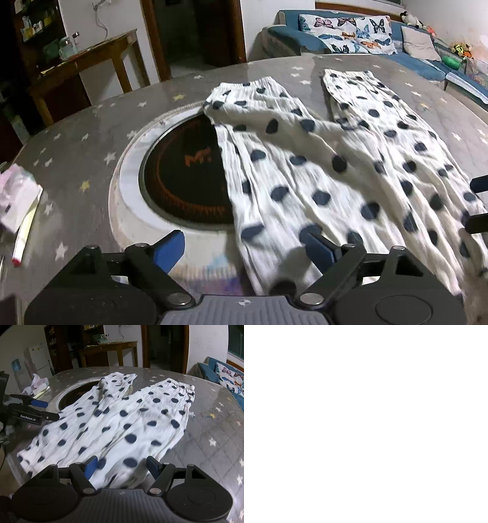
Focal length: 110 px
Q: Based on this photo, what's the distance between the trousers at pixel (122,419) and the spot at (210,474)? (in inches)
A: 9 inches
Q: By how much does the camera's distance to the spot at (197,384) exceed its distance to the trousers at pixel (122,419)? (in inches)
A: 5 inches
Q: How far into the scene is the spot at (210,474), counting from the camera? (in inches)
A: 6 inches
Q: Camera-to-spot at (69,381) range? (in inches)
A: 20 inches
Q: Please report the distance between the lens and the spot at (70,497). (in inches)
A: 2 inches
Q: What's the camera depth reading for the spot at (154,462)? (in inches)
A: 4 inches
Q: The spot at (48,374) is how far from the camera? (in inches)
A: 103 inches
